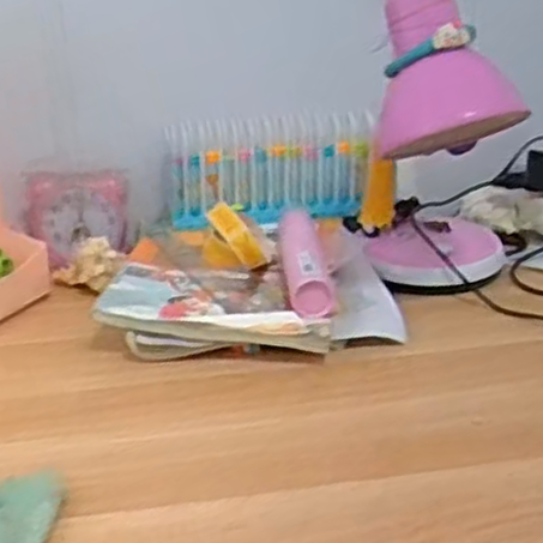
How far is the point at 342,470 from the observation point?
22.43 inches

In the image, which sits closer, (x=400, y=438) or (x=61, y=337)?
(x=400, y=438)

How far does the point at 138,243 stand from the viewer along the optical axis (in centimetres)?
84.5

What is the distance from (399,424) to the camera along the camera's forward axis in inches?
23.70

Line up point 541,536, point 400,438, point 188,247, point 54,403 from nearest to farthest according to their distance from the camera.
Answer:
point 541,536 → point 400,438 → point 54,403 → point 188,247

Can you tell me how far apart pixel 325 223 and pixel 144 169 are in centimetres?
18.6

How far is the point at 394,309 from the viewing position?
0.74m

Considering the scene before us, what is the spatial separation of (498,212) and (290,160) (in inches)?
8.66

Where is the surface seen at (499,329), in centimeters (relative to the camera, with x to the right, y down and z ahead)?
(18.8, 4.8, 74.8)

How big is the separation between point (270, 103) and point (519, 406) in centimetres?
40.8

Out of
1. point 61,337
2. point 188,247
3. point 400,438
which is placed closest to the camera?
point 400,438

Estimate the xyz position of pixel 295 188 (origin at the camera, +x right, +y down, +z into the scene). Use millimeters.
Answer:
(24, -81, 901)

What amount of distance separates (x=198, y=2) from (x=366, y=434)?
18.46 inches

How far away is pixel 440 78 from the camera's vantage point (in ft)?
2.19

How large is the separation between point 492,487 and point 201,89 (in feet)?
1.66

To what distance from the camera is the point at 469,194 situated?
36.51 inches

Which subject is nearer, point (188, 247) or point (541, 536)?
point (541, 536)

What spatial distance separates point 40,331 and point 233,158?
25.9 centimetres

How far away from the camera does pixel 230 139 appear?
0.87 m

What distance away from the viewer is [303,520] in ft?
1.68

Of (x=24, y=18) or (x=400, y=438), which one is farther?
(x=24, y=18)

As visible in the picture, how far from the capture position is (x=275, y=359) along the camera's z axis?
0.71 metres

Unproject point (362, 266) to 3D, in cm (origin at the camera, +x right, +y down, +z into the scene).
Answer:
(8.2, -0.4, 81.2)
